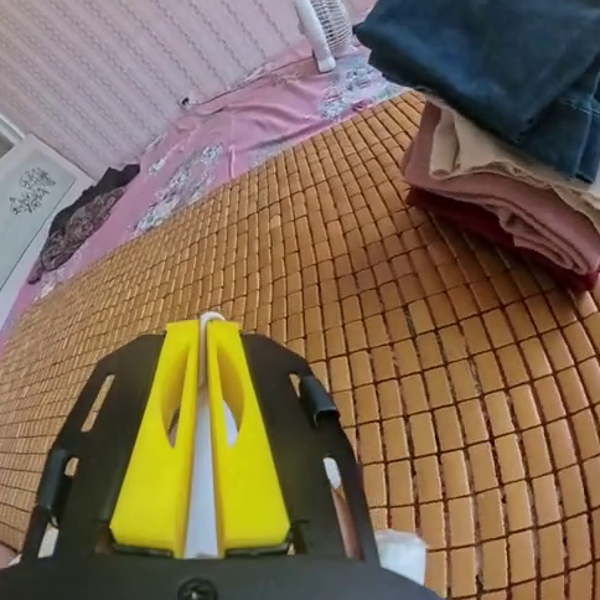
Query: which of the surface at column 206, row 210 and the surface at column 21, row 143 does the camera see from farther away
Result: The surface at column 21, row 143.
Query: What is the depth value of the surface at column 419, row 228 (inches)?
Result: 16.8 in.
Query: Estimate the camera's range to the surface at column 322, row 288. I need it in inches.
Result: 17.1 in.
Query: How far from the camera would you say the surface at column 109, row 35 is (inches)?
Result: 46.2 in.
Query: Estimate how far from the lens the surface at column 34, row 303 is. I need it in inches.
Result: 38.5 in.
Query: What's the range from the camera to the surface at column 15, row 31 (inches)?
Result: 39.6 in.
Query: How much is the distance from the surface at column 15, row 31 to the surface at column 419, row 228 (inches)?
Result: 77.3 in.
